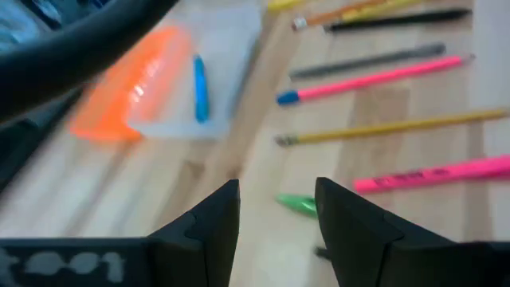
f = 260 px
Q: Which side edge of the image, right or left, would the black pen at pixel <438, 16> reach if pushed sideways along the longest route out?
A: Left.
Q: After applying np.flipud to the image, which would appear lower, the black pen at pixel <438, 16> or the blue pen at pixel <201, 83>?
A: The black pen.
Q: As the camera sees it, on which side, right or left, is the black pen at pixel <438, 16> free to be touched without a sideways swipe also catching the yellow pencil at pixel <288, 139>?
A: Right.
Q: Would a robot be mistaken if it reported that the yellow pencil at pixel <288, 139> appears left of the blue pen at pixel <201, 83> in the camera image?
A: Yes.
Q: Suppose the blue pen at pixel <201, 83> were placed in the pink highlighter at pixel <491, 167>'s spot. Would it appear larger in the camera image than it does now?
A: Yes.
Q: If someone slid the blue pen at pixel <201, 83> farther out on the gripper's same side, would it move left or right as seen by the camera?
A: Left.
